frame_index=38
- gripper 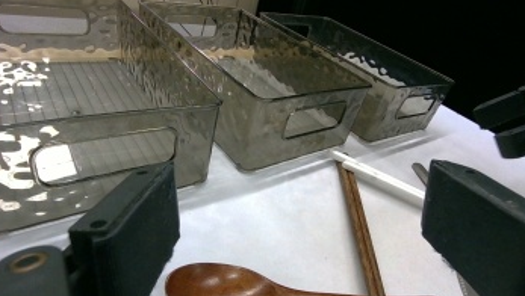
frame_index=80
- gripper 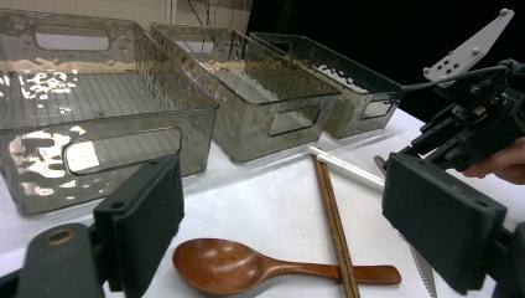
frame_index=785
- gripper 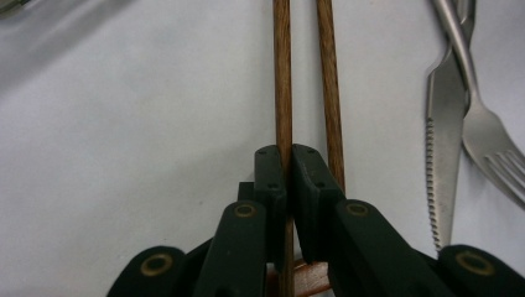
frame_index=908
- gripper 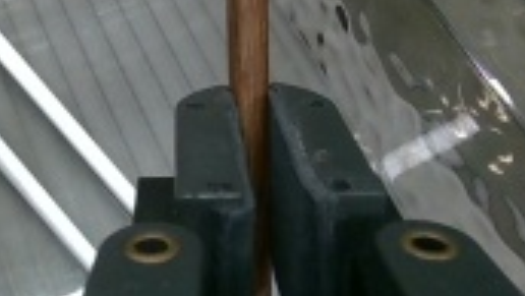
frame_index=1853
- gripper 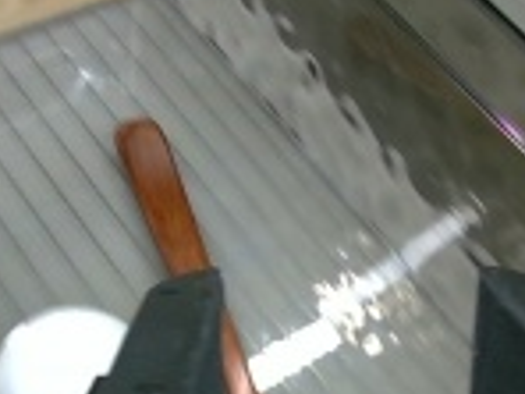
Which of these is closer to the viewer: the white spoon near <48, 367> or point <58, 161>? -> Going with the white spoon near <48, 367>.
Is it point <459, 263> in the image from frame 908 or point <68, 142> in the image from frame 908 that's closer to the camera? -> Point <459, 263> in the image from frame 908.
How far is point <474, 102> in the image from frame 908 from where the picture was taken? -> Depth: 18.5 cm.
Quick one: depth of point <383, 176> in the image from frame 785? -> Estimated at 12.8 cm.
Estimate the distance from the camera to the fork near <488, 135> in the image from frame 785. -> Around 13.6 cm.
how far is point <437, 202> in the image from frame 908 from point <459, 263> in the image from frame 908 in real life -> Somewhere around 15.3 cm.
